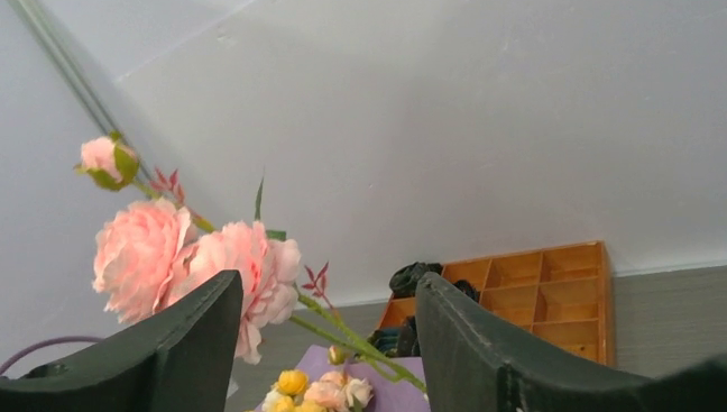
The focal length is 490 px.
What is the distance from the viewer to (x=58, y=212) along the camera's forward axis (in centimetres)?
86.3

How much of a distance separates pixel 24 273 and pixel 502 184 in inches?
31.96

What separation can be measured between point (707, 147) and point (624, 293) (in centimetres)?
22.1

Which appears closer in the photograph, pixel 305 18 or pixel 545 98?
pixel 545 98

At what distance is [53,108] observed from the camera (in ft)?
2.929

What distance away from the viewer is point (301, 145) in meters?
0.853

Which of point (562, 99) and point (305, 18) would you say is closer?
point (562, 99)

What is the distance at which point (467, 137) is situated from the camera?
740 millimetres

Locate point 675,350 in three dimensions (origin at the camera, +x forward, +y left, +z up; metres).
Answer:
(0.596, -0.375, -0.175)

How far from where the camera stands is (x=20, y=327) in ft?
2.539

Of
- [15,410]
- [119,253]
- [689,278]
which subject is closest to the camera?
[15,410]

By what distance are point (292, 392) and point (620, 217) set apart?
546 mm

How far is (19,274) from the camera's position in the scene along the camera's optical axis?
788 millimetres

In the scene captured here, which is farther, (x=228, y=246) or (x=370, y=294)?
(x=370, y=294)

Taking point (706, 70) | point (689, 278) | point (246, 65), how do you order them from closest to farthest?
point (706, 70), point (689, 278), point (246, 65)

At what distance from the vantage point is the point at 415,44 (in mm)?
694

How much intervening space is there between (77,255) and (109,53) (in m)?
0.386

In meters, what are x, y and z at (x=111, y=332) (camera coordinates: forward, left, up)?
(0.902, 0.489, -0.246)

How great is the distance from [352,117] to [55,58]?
607 mm

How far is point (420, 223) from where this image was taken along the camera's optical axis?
854mm

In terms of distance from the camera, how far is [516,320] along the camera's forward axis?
735mm

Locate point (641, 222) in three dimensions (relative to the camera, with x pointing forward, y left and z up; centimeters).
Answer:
(71.6, -39.8, -2.5)

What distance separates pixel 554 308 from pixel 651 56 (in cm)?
35.4
